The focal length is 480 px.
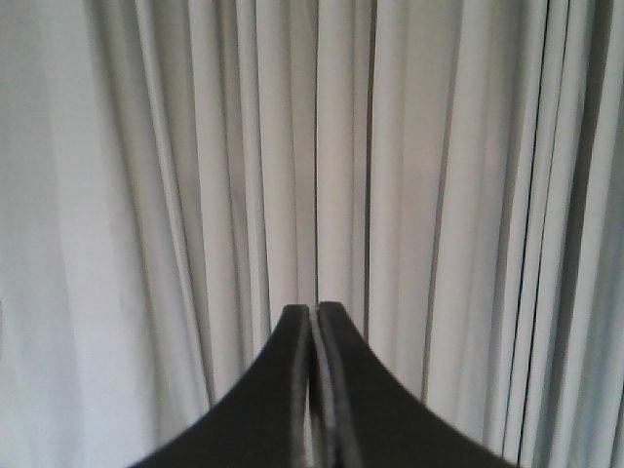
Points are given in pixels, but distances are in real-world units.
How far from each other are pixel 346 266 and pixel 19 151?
66.8 centimetres

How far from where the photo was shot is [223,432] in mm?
66

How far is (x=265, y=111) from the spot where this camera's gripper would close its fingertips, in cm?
83.6

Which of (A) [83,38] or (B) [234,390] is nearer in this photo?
(B) [234,390]

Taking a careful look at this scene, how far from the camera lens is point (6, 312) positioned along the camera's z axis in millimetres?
918

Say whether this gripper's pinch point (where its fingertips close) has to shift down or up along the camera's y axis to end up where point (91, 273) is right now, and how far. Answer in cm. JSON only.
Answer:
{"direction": "down", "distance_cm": 7.8}

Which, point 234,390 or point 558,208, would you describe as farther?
point 558,208

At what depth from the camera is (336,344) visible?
0.093 metres

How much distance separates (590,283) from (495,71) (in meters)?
0.457

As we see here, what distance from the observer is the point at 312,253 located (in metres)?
1.047

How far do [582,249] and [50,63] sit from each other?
105.9cm

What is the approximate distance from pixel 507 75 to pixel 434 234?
0.340 meters

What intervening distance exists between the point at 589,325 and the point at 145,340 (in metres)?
0.905

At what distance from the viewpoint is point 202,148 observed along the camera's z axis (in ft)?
3.068

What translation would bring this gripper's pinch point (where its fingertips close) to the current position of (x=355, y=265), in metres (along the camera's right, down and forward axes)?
(0.089, 0.073, 0.924)

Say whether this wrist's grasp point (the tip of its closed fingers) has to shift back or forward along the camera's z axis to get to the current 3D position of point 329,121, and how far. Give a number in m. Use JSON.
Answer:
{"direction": "forward", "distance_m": 0.812}

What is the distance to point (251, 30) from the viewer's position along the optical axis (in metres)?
0.937

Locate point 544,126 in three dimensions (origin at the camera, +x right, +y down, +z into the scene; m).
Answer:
(0.425, -0.170, 0.902)

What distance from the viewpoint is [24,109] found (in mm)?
893

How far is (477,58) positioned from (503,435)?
80.2 centimetres

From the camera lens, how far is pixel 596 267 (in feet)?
3.158

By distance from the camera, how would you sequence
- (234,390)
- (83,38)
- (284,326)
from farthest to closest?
(83,38), (284,326), (234,390)

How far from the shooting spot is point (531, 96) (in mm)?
897

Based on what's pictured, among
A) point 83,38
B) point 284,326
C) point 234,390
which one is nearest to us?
point 234,390

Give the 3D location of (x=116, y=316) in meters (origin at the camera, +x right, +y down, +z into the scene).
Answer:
(-0.389, 0.194, 0.956)

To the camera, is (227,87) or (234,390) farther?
(227,87)

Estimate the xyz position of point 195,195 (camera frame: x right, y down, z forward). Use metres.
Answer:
(-0.246, -0.047, 1.000)
